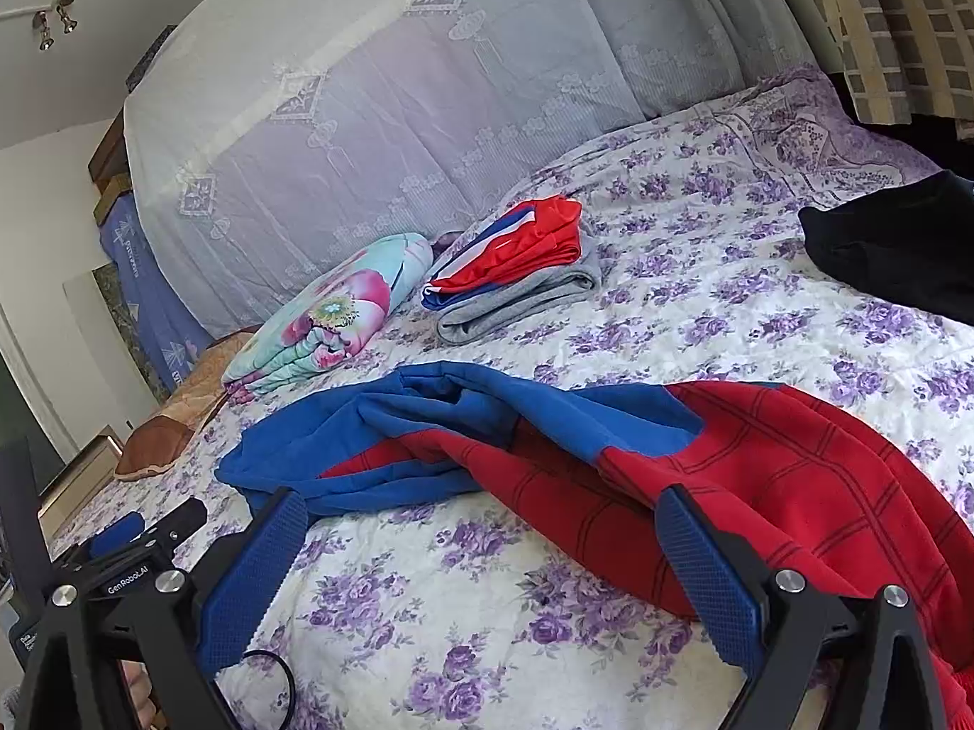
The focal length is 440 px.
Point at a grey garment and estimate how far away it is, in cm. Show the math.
Location: (469, 320)
Endpoints: (442, 341), (597, 260)
Apparent size = √((597 − 442)² + (341 − 260)²) = 175 px
Real size ≈ 23.2 cm
Depth = focal length × real size / apparent size = 440 × 23.2 / 175 = 58.3 cm
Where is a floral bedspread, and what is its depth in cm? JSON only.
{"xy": [434, 623], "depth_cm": 21.2}
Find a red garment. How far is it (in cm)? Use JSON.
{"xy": [789, 473], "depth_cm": 16.3}
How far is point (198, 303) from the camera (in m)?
1.230
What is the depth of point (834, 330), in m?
0.244
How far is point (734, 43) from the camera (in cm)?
59.6
